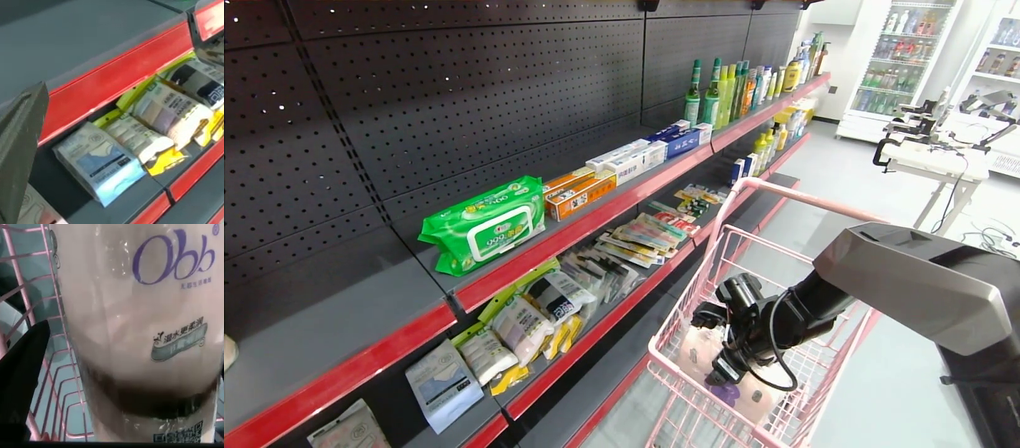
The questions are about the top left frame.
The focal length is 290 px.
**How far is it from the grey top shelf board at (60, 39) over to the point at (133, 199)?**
42.2 cm

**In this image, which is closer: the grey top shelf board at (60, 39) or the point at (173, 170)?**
The grey top shelf board at (60, 39)

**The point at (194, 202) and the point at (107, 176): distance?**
50.7 cm

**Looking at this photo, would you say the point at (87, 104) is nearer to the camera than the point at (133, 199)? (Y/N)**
Y

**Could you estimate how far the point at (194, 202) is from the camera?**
100.6 cm

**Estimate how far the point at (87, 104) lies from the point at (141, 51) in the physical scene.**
8.8 cm

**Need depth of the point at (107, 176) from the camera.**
63.7 cm

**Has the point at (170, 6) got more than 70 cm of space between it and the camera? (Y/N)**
N

